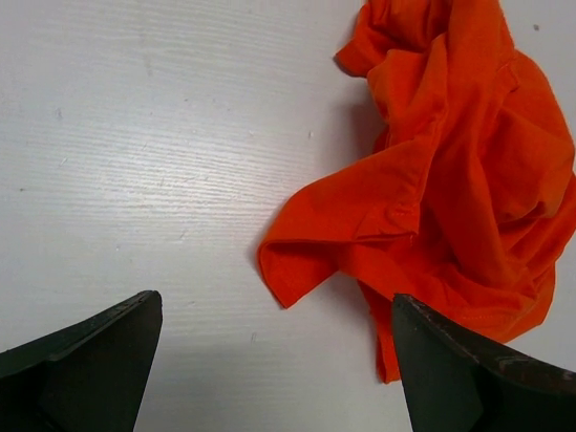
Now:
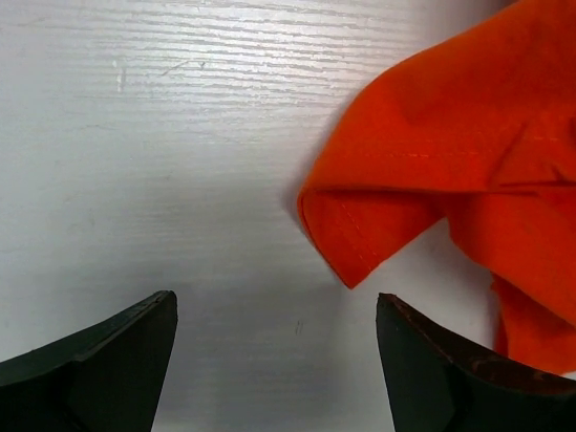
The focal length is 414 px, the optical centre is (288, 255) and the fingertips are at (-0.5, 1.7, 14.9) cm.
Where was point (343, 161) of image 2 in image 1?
[284, 227]
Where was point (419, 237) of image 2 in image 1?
[324, 282]
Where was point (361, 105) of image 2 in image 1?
[292, 201]
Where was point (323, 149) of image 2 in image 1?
[273, 222]
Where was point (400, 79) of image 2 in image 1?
[310, 191]
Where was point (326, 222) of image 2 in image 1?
[272, 267]
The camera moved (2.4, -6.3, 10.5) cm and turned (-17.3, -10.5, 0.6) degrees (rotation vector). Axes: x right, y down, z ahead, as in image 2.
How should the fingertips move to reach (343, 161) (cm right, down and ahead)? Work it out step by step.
Match in image 1: (284, 227)
Lens distortion: small
With the camera's turn undone = (284, 227) rotated by (17.3, 10.5, -0.6) degrees = (363, 92)
Disparity in y = 92 - 161 = -69 px
Pixels from centre = 92 - 255 = -163 px
Depth = (focal length * move down - pixels from centre * move ahead) / disparity = (414 * (-6.3) - (-163) * 10.5) / (-69) = (-2608.2 - (-1711.5)) / (-69) = -896.7 / (-69) = 13.0 cm
Right of the camera = (x - centre x) * depth / focal length = (343 - 288) * 13.0 / 414 = 1.7 cm
Down from the camera = (y - centre y) * depth / focal length = (161 - 255) * 13.0 / 414 = -3.0 cm
From the fingertips = (right, down, depth) - fingertips = (1.7, -3.0, 13.0) - (-0.5, 1.7, 14.9) = (2.2, -4.7, -1.9) cm
Between the fingers? no
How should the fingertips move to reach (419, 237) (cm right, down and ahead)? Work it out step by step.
Match in image 1: (324, 282)
Lens distortion: small
With the camera's turn undone = (324, 282) rotated by (17.3, 10.5, -0.6) degrees = (405, 153)
Disparity in y = 153 - 237 = -84 px
Pixels from centre = 153 - 255 = -102 px
Depth = (focal length * move down - pixels from centre * move ahead) / disparity = (414 * (-6.3) - (-102) * 10.5) / (-84) = (-2608.2 - (-1071)) / (-84) = -1537.2 / (-84) = 18.3 cm
Right of the camera = (x - centre x) * depth / focal length = (419 - 288) * 18.3 / 414 = 5.8 cm
Down from the camera = (y - centre y) * depth / focal length = (237 - 255) * 18.3 / 414 = -0.8 cm
From the fingertips = (right, down, depth) - fingertips = (5.8, -0.8, 18.3) - (-0.5, 1.7, 14.9) = (6.3, -2.5, 3.4) cm
Between the fingers? no
